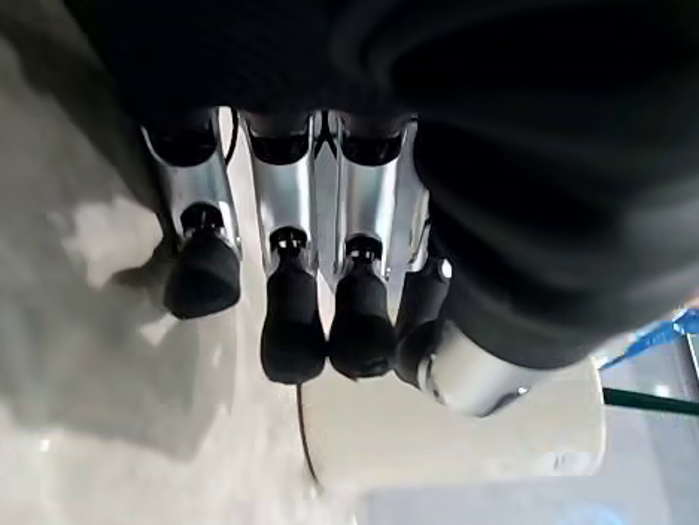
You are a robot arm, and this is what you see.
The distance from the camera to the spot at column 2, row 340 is 7 cm.
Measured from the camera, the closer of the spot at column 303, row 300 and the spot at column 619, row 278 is the spot at column 619, row 278.
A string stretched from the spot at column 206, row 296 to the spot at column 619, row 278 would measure 8 cm.
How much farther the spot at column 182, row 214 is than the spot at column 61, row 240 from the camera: 4 cm.
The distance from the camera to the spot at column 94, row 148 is 9 cm.
